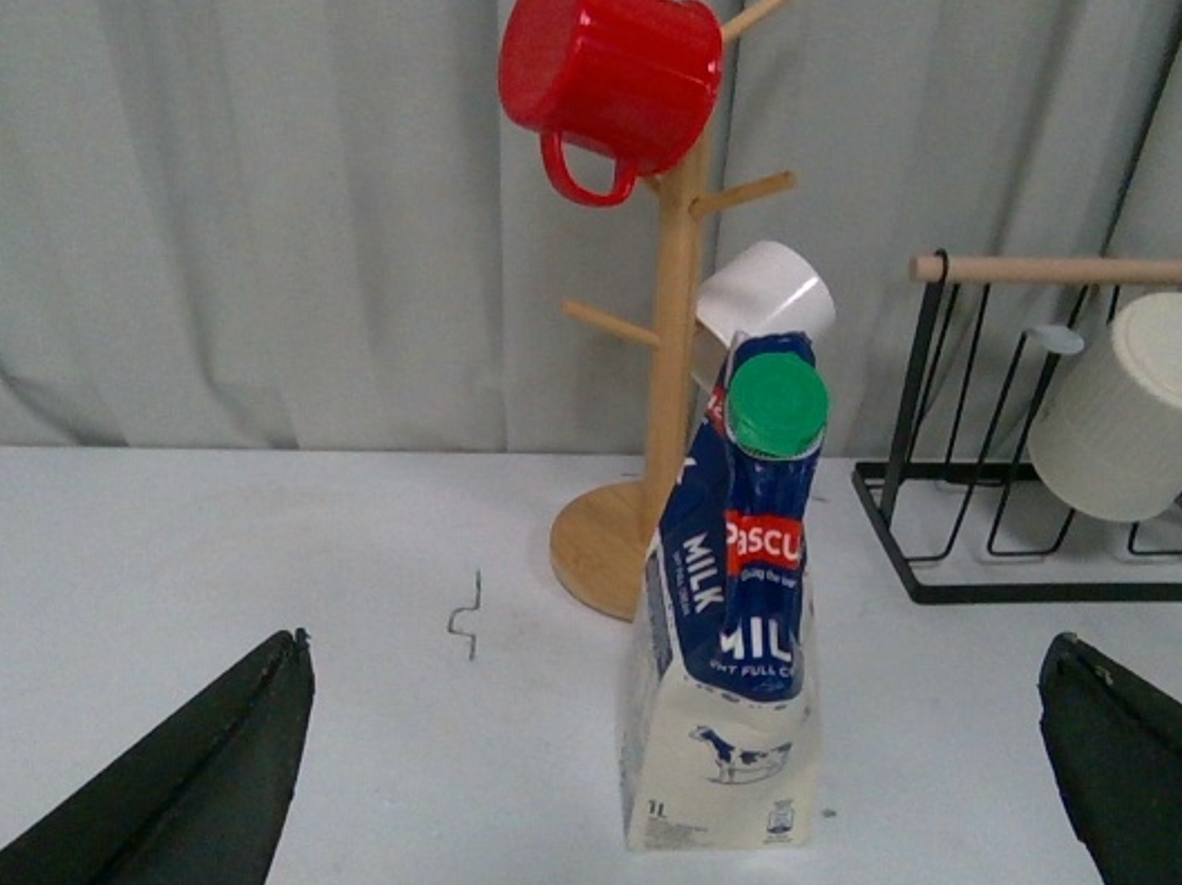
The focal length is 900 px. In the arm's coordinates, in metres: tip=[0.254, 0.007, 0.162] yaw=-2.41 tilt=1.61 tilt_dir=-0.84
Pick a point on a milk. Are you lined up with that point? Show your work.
Milk: pixel (734, 642)
Going straight down, the gripper lands: below the picture
Error right in the picture ≈ 0.044 m
Error up in the picture ≈ 0.138 m
Picture right, in the arm's axes = (cos(yaw), sin(yaw)) = (cos(-2.41), sin(-2.41)) = (-0.744, -0.668)
Picture up, in the arm's axes = (-sin(yaw), cos(yaw)) = (0.668, -0.744)
Move = error right × picture right + error up × picture up = 0.044 × (-0.744, -0.668) + 0.138 × (0.668, -0.744) = (0.059, -0.132) m
Goal = tip + move = (0.254, 0.007) + (0.059, -0.132) = (0.313, -0.125) m
Distance to move = √(0.059² + (-0.132)²) = 0.145 m
Lined up (within 0.02 m)? 0.145 ≥ 0.02, so no
